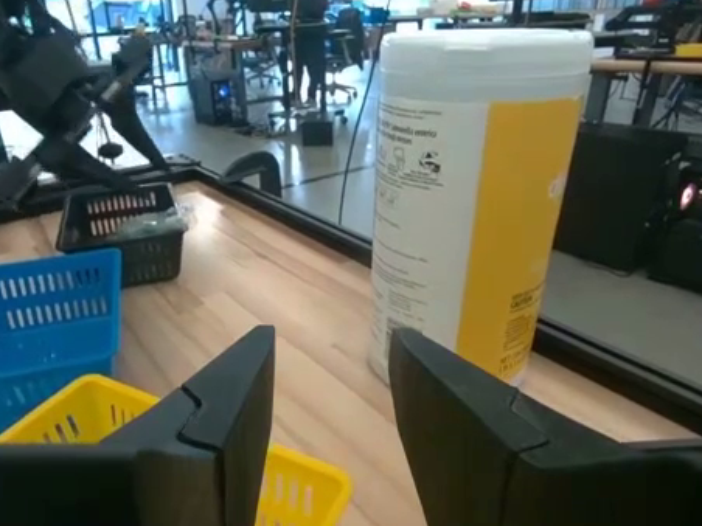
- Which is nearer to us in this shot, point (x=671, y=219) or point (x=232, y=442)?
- Point (x=232, y=442)
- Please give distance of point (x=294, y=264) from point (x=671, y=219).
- 221.8 cm
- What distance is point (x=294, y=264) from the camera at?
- 50.0 cm
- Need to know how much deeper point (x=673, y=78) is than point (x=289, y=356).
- 212.7 cm
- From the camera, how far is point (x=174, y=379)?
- 33.9 cm
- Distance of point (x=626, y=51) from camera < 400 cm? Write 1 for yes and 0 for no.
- 1
